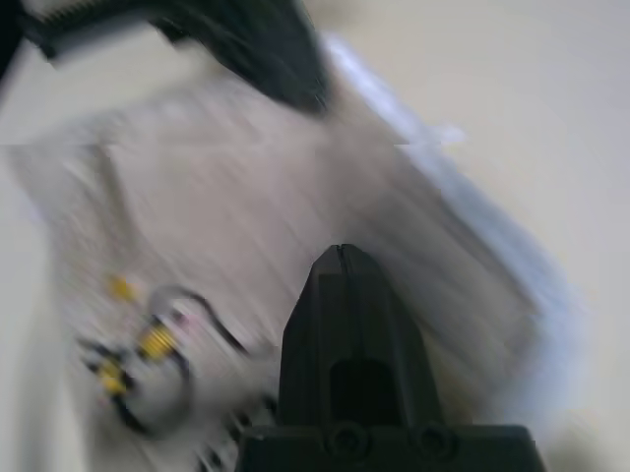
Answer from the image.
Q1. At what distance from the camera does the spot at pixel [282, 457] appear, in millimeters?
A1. 60 millimeters

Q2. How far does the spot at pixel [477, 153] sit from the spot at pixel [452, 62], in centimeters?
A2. 7.0 centimeters

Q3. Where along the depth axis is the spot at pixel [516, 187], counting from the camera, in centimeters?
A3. 16.2 centimeters

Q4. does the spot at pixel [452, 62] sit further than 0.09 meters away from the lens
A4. yes

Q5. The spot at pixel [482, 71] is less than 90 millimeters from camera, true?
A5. no

